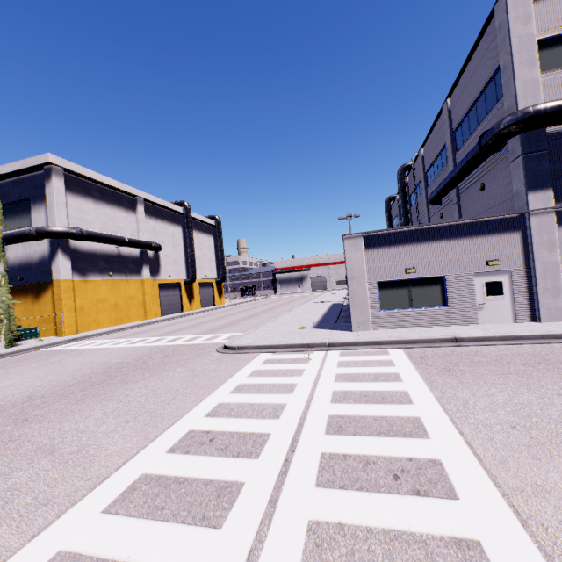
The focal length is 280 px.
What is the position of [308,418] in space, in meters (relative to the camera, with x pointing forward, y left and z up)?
(6.15, -0.61, -3.01)

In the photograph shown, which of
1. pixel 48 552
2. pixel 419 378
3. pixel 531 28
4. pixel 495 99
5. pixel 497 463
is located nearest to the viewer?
pixel 48 552

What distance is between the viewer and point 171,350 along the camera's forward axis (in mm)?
15055

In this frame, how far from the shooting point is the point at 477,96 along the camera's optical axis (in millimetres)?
16219

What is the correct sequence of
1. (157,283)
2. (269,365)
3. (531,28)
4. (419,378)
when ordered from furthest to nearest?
(157,283) → (531,28) → (269,365) → (419,378)

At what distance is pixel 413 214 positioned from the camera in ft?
114

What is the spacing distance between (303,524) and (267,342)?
10037 millimetres

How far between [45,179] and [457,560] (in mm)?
33428

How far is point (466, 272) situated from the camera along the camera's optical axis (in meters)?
13.1

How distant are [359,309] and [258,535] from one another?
11704 mm

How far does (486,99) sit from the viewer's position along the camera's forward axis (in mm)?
15469

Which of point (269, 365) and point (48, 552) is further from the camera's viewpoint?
point (269, 365)

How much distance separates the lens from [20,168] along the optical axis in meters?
24.7

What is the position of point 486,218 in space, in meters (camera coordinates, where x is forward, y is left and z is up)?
(12.92, -9.47, 2.89)

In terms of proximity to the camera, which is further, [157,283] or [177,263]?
[177,263]

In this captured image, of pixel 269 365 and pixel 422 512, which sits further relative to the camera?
pixel 269 365

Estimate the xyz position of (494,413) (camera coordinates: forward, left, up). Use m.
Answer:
(5.64, -4.30, -2.65)

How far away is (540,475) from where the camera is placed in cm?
389

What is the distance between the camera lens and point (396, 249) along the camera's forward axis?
45.6 ft

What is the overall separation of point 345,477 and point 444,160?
25.5 metres

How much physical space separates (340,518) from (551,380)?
686 centimetres

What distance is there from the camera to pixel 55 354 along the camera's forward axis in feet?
56.9

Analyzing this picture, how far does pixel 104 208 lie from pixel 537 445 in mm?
35672
